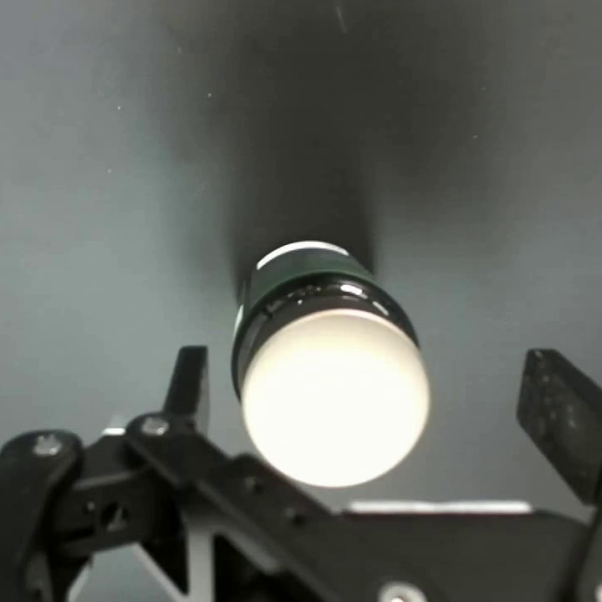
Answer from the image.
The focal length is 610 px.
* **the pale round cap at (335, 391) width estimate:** 2.1 inches
